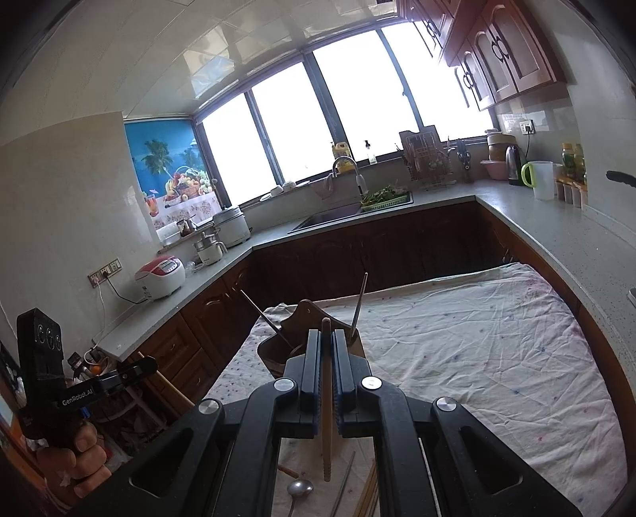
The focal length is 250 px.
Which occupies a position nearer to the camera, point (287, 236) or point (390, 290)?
point (390, 290)

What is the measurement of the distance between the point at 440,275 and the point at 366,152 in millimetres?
1072

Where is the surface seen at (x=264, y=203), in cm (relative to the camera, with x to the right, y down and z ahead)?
(-52.0, -61.9, 208.6)

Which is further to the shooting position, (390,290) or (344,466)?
(390,290)

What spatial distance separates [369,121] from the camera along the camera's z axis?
65.39 inches

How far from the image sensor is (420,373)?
0.363 m

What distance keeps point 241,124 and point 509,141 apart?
2238 mm

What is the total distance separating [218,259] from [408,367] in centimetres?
149.8

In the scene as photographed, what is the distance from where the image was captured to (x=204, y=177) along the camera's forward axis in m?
2.143

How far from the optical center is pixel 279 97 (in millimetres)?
1769

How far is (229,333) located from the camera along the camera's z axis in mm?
1331

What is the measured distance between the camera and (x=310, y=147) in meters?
1.923

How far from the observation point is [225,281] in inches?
53.82

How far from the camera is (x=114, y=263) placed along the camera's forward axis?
113.5 cm

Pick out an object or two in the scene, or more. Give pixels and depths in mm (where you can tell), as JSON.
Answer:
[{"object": "grey counter", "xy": [557, 239]}, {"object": "rice cooker", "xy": [161, 276], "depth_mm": 1136}]

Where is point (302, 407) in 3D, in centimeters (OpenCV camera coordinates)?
(-0.7, 4.4, 7.2)

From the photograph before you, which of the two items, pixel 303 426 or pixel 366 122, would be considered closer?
pixel 303 426

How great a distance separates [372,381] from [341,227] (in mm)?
1323
